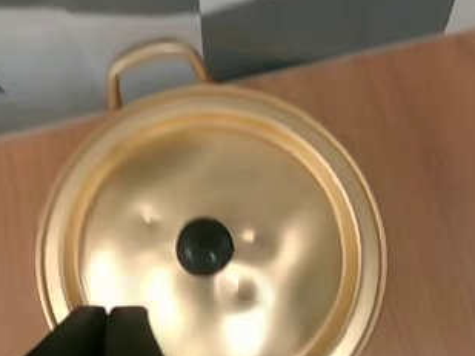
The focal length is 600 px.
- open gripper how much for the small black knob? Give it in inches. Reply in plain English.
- I'd put it at 1.0 in.
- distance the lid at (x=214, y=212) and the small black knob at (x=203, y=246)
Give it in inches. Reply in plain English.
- Looks like 1.3 in.
